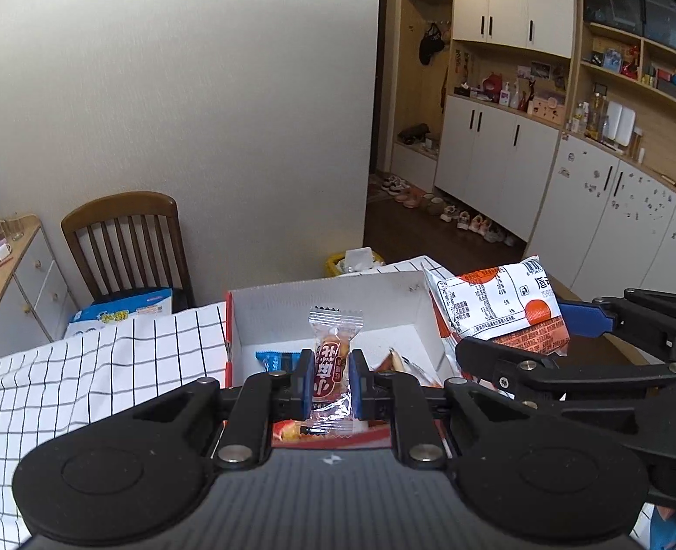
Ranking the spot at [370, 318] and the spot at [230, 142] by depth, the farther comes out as the spot at [230, 142].
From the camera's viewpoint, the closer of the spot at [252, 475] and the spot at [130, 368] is the spot at [252, 475].
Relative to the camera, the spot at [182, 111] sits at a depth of 0.83 m.
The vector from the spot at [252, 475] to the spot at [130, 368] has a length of 0.46 m.
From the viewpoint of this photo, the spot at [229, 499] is 0.04 m away.
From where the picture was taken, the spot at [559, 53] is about 1.19 m away.
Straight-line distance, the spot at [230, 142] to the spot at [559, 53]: 1.83 m.
